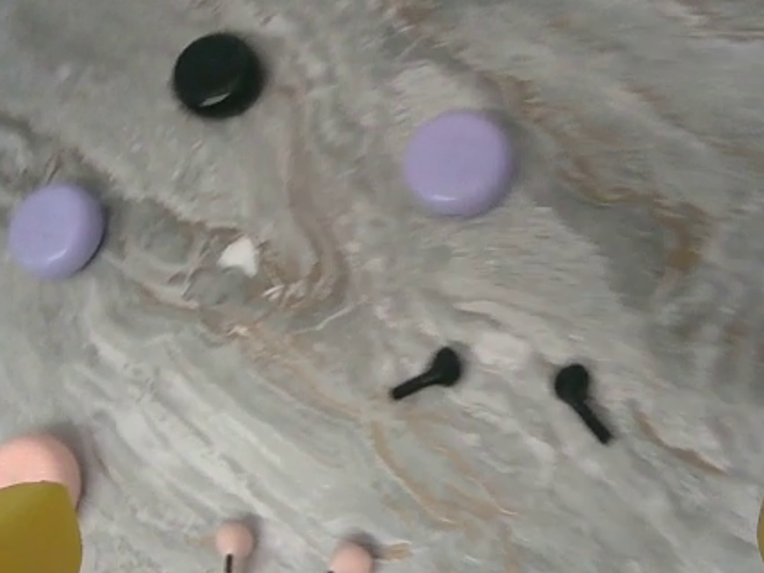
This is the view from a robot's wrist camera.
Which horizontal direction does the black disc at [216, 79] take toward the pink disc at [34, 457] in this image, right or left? left
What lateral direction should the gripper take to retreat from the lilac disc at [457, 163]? left
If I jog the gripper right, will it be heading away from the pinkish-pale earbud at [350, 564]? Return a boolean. True
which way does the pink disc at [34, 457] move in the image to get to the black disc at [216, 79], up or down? up
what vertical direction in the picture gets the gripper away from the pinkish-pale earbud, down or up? up
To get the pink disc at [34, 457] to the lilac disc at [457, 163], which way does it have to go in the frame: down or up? up
